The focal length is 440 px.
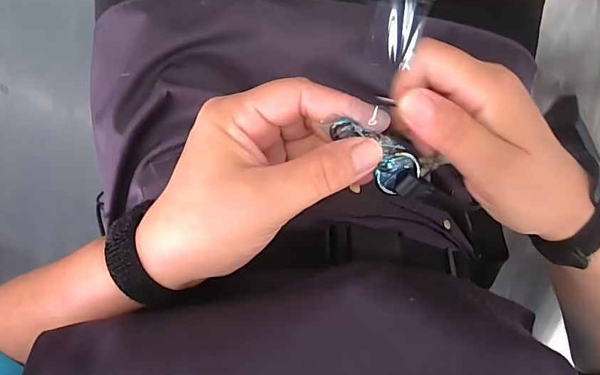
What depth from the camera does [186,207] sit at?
192mm

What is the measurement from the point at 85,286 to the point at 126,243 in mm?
47

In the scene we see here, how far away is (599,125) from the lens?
1.421ft

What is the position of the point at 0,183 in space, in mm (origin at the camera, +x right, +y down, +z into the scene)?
(-881, 26, 1092)

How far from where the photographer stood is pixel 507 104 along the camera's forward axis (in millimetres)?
182

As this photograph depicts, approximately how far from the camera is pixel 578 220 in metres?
0.19

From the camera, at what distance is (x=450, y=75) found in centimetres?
19.0

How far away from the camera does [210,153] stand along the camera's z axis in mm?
192

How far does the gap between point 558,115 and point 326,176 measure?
162mm

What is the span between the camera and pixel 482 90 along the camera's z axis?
18.5cm

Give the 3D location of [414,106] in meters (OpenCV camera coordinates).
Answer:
(0.051, -0.035, 0.190)

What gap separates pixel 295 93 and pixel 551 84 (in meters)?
0.55

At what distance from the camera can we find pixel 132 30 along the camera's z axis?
0.41 m

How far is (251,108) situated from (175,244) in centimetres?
7.2

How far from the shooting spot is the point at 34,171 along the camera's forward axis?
1.09 meters

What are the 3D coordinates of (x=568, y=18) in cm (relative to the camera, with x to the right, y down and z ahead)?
(41.0, -22.6, 53.2)
